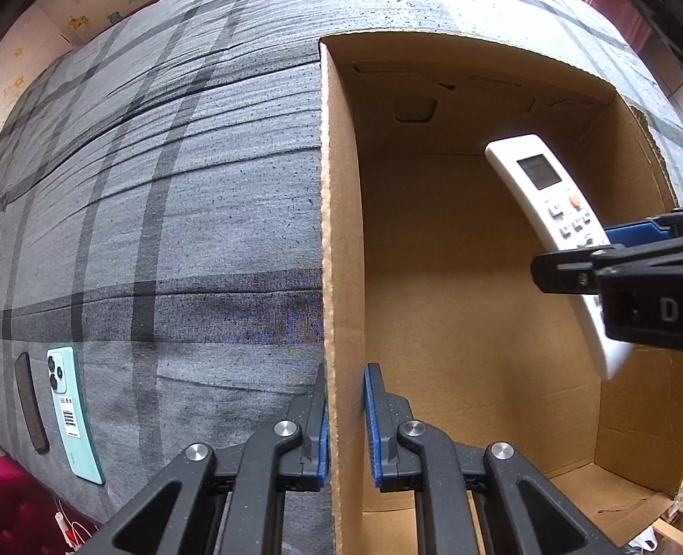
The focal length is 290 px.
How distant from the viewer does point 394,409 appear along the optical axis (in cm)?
8.7

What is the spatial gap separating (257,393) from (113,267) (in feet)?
0.652

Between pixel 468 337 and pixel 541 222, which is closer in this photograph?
pixel 541 222

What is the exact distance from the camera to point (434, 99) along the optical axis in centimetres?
16.3

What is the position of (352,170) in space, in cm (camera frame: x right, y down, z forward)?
(0.5, -4.9, 12.6)

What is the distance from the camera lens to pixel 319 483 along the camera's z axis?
6.3 cm

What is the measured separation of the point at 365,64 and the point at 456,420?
240 millimetres

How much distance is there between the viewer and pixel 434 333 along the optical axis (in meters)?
0.187

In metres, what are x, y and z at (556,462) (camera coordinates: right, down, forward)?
(0.180, 0.150, 0.151)

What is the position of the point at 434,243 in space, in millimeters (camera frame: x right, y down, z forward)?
(68, -25, 201)

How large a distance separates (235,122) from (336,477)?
0.303 m

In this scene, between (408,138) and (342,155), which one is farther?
(408,138)

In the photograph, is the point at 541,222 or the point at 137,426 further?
the point at 137,426

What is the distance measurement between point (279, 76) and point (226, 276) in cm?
23.3

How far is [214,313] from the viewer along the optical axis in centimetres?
20.6

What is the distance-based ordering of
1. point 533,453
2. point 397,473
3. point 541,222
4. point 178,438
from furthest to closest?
point 178,438, point 533,453, point 541,222, point 397,473

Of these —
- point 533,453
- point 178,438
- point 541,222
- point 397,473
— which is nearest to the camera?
point 397,473

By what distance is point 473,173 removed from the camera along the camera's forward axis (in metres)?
0.211

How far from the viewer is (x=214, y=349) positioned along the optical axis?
0.654ft

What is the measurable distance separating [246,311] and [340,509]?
0.159 meters

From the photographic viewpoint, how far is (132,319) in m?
0.210

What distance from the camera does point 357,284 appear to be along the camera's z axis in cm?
11.4

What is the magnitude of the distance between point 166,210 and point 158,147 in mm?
97
